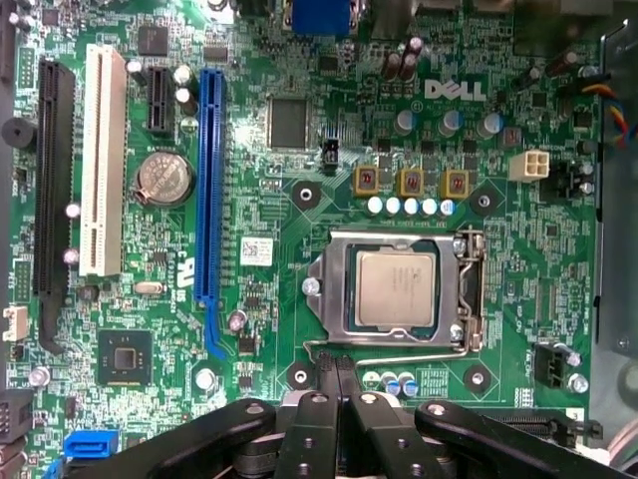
Input: If the coin battery at (163,178) were in the middle of the frame, which direction, right or left, would the camera turn to put the metal-framed socket there instead?
A. right
B. left
Output: A
Input: In a mirror-image copy of the picture, is the metal-framed socket farther left than the coin battery at (163,178)?
A. no
B. yes
Output: B
Input: Using screen coordinates where y increases downward, is the dy needed to move a cursor from the metal-framed socket to the coin battery at (163,178) positive or negative?
A. positive
B. negative
Output: B
